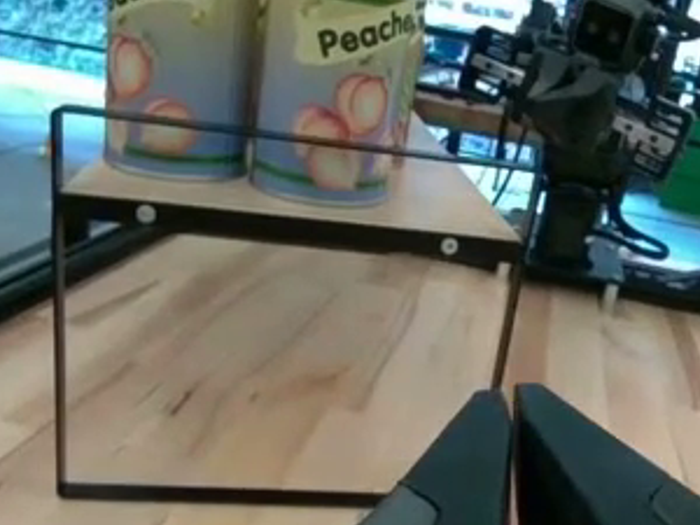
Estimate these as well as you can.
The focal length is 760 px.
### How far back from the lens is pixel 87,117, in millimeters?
328 mm

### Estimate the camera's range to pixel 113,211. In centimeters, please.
32.2 cm

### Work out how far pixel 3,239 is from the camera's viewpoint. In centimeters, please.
277.6 cm

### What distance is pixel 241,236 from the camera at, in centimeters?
33.3 cm

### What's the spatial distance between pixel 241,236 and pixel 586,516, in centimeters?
27.6 cm

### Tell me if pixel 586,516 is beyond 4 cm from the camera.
yes

